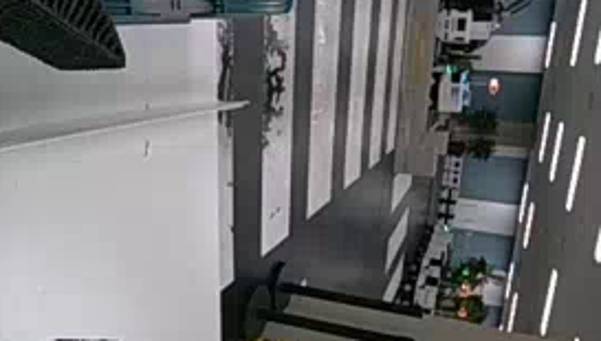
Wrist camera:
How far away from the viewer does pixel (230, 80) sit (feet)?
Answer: 7 ft
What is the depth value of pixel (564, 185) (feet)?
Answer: 28 ft
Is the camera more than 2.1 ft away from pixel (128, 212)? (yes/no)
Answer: no
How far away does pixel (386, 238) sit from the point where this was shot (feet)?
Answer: 22 ft
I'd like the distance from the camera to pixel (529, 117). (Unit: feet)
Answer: 43 ft
